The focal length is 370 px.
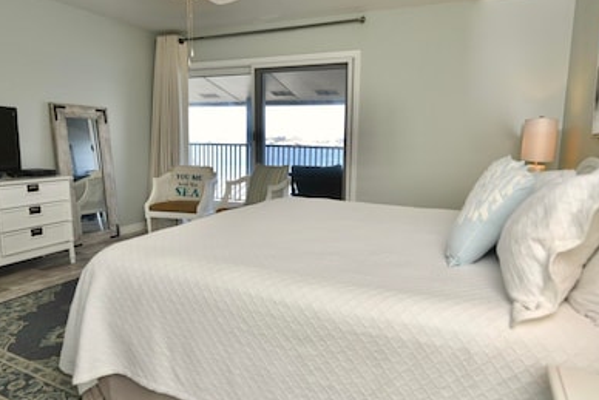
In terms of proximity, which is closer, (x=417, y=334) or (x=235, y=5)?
(x=417, y=334)

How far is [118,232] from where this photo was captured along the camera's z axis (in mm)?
4364

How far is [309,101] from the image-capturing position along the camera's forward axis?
485 cm

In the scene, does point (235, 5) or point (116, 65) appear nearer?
point (235, 5)

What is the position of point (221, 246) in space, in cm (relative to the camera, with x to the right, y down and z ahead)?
(-32, 19, 160)

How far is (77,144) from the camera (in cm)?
394

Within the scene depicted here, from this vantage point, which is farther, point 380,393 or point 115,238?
point 115,238

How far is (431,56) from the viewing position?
3.49 m

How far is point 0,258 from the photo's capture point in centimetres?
298

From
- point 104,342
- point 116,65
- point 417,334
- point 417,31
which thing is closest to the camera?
point 417,334

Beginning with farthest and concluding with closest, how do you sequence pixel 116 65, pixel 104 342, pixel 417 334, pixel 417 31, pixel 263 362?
pixel 116 65 > pixel 417 31 > pixel 104 342 > pixel 263 362 > pixel 417 334

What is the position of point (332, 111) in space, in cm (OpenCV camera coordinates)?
(45, -113, 480)

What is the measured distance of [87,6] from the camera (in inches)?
149

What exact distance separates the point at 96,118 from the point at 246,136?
5.27 feet

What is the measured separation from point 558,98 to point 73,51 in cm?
457

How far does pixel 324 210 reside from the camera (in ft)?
8.15

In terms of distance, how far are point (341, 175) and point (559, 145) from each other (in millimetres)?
2054

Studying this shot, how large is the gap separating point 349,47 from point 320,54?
315mm

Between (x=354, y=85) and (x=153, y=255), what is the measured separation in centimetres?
293

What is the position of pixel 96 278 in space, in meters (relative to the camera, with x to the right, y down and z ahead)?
(-0.76, 0.29, 1.44)

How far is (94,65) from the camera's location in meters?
4.06

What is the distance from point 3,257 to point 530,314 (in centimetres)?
353

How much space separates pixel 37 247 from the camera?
10.6 ft
